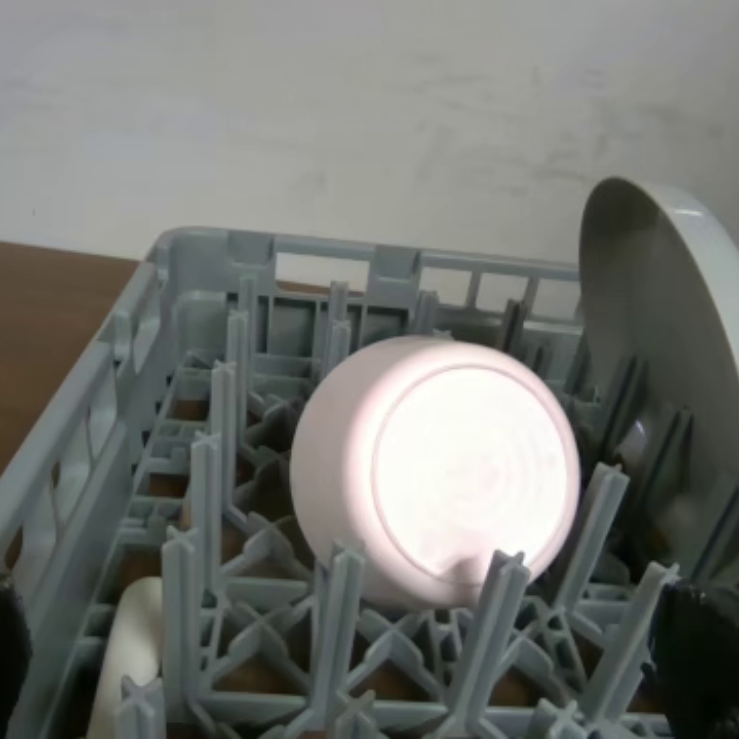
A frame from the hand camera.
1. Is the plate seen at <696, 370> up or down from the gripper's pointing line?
Down
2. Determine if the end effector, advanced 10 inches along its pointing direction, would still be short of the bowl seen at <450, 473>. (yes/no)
No
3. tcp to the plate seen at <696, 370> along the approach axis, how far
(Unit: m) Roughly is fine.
~0.20 meters
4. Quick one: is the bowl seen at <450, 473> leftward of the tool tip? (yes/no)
No
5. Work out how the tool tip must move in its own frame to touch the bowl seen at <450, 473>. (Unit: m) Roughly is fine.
Right 0.04 meters; down 0.07 meters; forward 0.14 meters
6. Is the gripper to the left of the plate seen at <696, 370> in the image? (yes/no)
Yes
